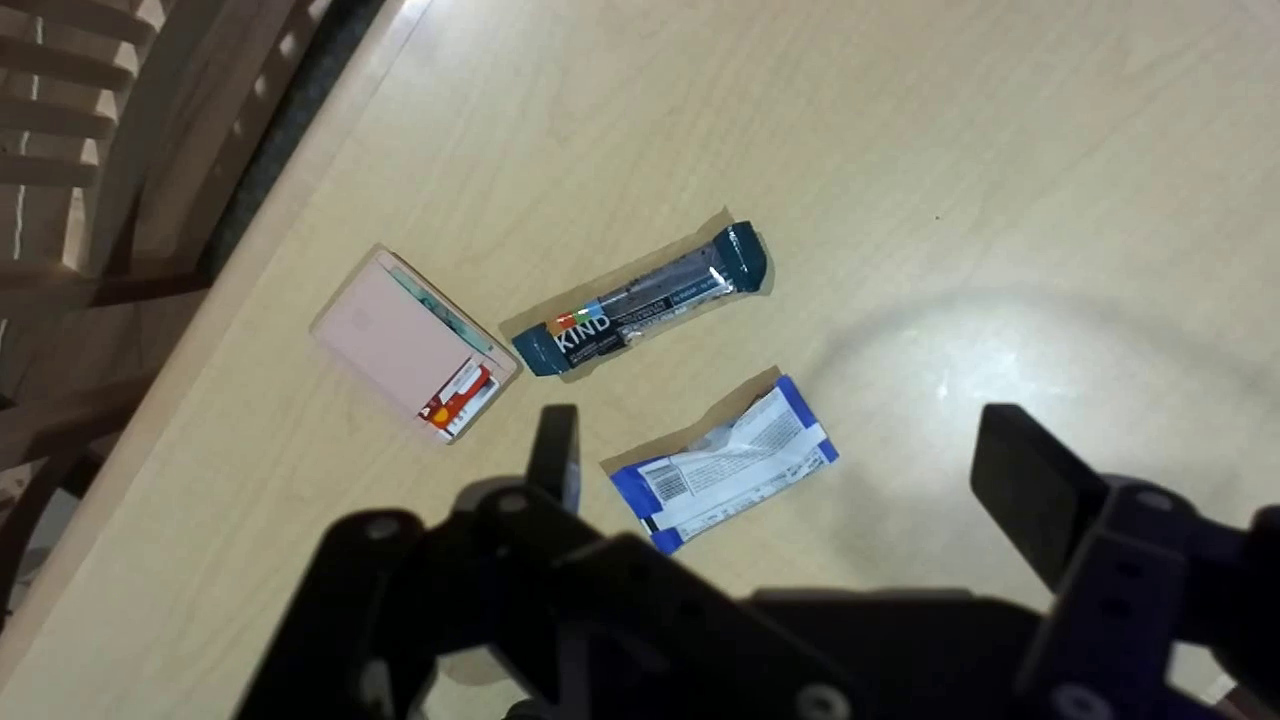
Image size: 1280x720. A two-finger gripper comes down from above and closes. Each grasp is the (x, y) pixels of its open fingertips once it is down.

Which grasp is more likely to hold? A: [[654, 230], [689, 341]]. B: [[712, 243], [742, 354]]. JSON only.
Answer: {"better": "A", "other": "finger_hits_object"}

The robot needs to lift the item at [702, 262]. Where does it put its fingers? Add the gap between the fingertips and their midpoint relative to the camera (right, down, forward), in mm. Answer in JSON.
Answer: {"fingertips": [[621, 264], [662, 343]], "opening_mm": 56, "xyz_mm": [-1, -36, 465]}

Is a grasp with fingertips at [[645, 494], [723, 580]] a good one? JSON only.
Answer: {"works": false, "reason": "finger_hits_object"}

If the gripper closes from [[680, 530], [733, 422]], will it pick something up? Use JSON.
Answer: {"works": false, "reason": "too_narrow"}

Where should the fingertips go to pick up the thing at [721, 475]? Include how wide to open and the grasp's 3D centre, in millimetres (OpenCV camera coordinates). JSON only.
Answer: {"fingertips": [[696, 421], [755, 515]], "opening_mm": 79, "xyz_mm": [55, 72, 493]}

